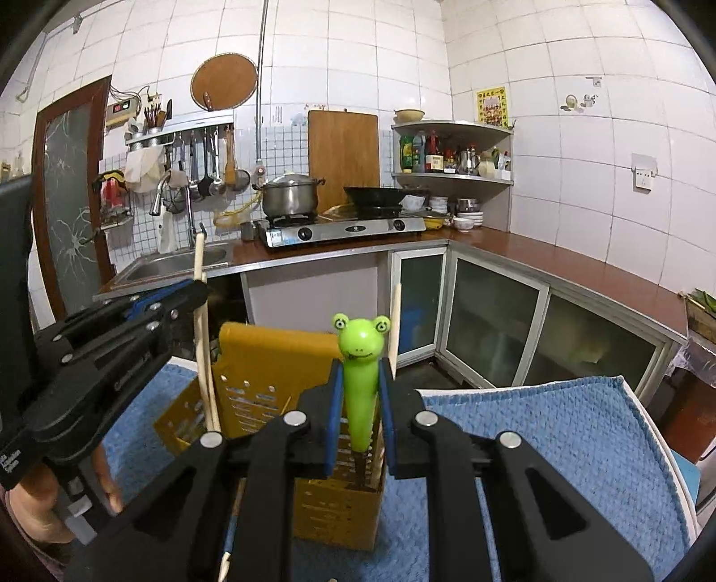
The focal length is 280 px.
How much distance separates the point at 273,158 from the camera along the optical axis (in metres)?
1.29

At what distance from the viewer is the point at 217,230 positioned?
1.26 m

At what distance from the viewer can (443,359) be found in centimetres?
140.7

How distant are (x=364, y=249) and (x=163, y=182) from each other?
909 mm

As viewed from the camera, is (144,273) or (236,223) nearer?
(144,273)

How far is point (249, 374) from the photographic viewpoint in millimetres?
186

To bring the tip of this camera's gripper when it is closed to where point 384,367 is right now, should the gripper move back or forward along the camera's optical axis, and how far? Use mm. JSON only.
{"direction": "back", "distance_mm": 21}

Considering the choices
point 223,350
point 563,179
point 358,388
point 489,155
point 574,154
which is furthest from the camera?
point 489,155

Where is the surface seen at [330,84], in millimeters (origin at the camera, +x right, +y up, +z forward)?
(-163, 1209, 1247)

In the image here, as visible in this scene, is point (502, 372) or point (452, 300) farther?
point (452, 300)

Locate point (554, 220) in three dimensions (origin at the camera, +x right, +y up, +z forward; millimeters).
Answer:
(1058, 397, 1174)

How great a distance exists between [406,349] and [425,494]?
47.12 inches

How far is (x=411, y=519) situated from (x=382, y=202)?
121.3 cm

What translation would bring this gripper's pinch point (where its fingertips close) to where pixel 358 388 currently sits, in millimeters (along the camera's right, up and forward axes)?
(-1, -2, -22)

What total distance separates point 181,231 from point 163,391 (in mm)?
1181

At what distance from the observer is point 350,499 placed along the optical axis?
4.37 inches

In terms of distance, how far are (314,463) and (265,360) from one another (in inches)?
5.09

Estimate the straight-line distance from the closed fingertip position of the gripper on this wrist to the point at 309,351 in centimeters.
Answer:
5.2

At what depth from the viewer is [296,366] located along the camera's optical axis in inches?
6.88

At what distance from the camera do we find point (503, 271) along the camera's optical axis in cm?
95.6

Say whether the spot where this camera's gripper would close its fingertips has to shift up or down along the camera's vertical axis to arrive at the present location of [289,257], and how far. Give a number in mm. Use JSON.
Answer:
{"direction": "up", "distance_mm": 163}

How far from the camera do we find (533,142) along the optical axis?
3.750 feet

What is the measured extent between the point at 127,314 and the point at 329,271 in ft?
3.21

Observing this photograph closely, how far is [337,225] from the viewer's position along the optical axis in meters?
1.05

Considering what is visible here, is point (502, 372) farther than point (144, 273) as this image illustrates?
Yes

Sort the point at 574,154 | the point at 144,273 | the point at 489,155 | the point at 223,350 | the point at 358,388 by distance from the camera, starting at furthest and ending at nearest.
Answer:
the point at 489,155 > the point at 574,154 > the point at 144,273 > the point at 223,350 > the point at 358,388

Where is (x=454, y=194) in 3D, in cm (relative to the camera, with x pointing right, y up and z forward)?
(65.2, 67.5, 171.3)
